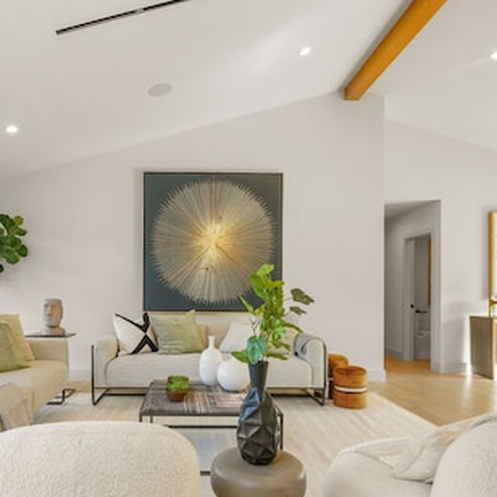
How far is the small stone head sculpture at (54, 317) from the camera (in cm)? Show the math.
Edges: (52, 298), (54, 336)
Actual size ≈ 39.3 cm
Apparent size = √((54 − 52)² + (336 − 298)²) = 38 px
Focal length ≈ 430 px
Depth = focal length × actual size / apparent size = 430 × 39.3 / 38 = 444.7 cm
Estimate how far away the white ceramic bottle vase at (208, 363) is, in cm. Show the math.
Edges: (215, 337), (203, 384)
Actual size ≈ 37.0 cm
Apparent size = √((215 − 203)² + (384 − 337)²) = 49 px
Depth = focal length × actual size / apparent size = 430 × 37.0 / 49 = 324.7 cm
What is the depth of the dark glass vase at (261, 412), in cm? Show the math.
Edges: (258, 361), (258, 465)
Actual size ≈ 36.6 cm
Apparent size = 465 − 361 = 104 px
Depth = focal length × actual size / apparent size = 430 × 36.6 / 104 = 151.3 cm
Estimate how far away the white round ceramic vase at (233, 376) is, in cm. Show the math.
Edges: (231, 356), (231, 392)
Actual size ≈ 25.5 cm
Apparent size = 392 − 356 = 36 px
Depth = focal length × actual size / apparent size = 430 × 25.5 / 36 = 304.6 cm
